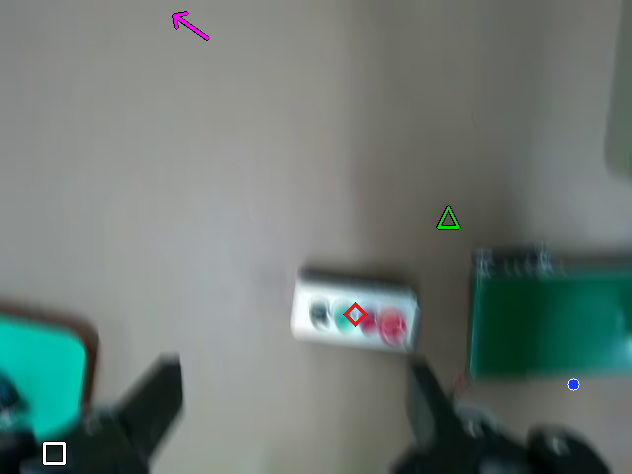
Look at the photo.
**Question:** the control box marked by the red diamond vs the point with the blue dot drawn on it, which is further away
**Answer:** the point with the blue dot drawn on it

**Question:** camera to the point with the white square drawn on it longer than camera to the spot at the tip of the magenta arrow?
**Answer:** no

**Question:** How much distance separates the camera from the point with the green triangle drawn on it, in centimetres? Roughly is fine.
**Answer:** 57 cm

